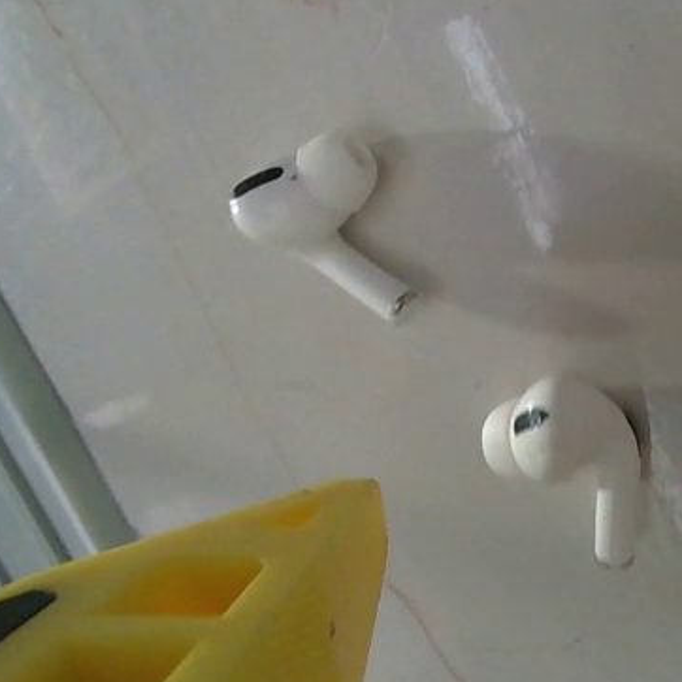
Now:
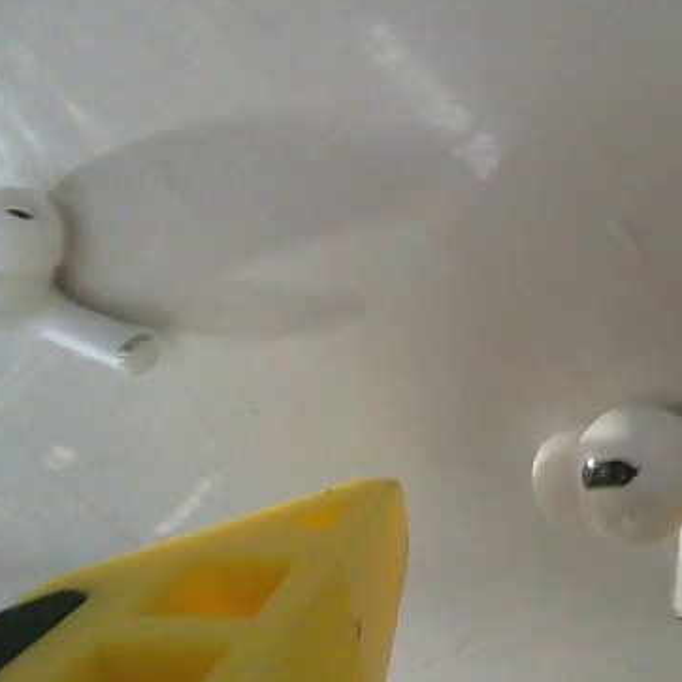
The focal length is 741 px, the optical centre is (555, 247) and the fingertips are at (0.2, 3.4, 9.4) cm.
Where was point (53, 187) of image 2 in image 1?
[376, 141]
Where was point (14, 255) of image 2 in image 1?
[338, 192]
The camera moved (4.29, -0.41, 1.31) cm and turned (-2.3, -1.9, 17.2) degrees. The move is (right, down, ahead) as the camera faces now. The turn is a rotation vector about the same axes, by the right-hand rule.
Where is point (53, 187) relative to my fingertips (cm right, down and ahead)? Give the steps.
Same point in image 1: (376, 141)
Lens distortion: small
With the camera's turn undone = (376, 141) rotated by (2.3, 1.9, -17.2) degrees = (373, 166)
Shift in x = 373 - 53 = 320 px
Pixels from centre = 373 - 555 = -182 px
Depth = (focal length * move right - pixels from centre * move ahead) / shift = (741 * 4.29 - (-182) * 1.31) / 320 = (3178.89 - (-238.42)) / 320 = 3417.31 / 320 = 10.7 cm
Right of the camera = (x - centre x) * depth / focal length = (53 - 555) * 10.7 / 741 = -7.2 cm
Down from the camera = (y - centre y) * depth / focal length = (187 - 247) * 10.7 / 741 = -0.9 cm
From the fingertips = (right, down, depth) - fingertips = (-7.2, -0.9, 10.7) - (0.2, 3.4, 9.4) = (-7.4, -4.3, 1.3) cm
Is that point where the fingertips would close? no
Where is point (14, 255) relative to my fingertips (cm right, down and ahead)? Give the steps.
Same point in image 1: (338, 192)
Lens distortion: small
With the camera's turn undone = (338, 192) rotated by (2.3, 1.9, -17.2) degrees = (353, 226)
Shift in x = 353 - 14 = 339 px
Pixels from centre = 353 - 555 = -202 px
Depth = (focal length * move right - pixels from centre * move ahead) / shift = (741 * 4.29 - (-202) * 1.31) / 339 = (3178.89 - (-264.62)) / 339 = 3443.51 / 339 = 10.2 cm
Right of the camera = (x - centre x) * depth / focal length = (14 - 555) * 10.2 / 741 = -7.4 cm
Down from the camera = (y - centre y) * depth / focal length = (255 - 247) * 10.2 / 741 = 0.1 cm
From the fingertips = (right, down, depth) - fingertips = (-7.4, 0.1, 10.2) - (0.2, 3.4, 9.4) = (-7.6, -3.3, 0.8) cm
Is that point where the fingertips would close? no
